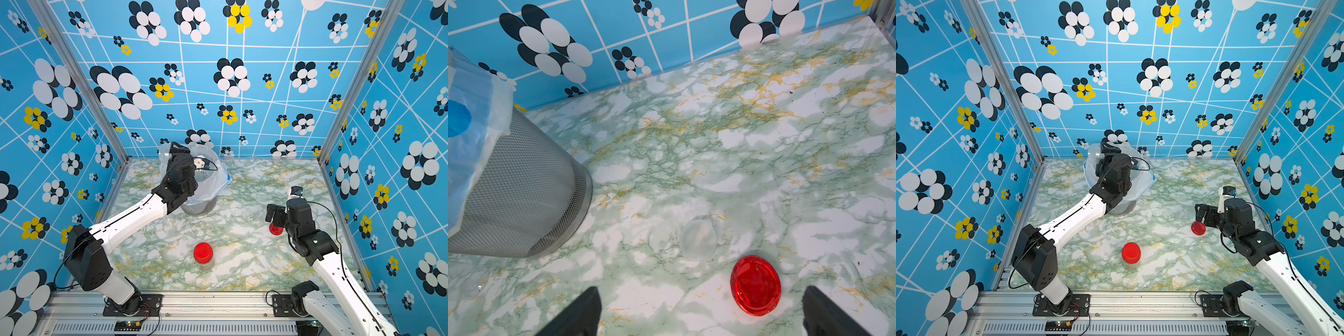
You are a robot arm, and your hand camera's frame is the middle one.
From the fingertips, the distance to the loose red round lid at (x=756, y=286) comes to 20 centimetres.
